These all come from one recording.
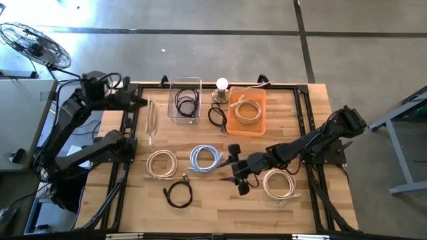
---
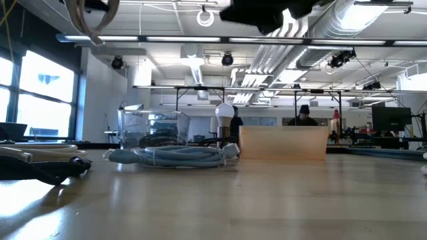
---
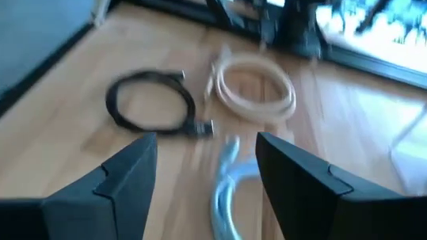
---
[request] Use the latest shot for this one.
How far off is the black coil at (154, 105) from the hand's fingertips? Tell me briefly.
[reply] About 25.3 centimeters.
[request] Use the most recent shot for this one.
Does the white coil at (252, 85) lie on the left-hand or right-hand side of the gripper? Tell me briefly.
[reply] The white coil at (252, 85)? right.
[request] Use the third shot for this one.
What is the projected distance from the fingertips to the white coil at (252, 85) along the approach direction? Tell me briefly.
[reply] Looks like 31.7 centimeters.
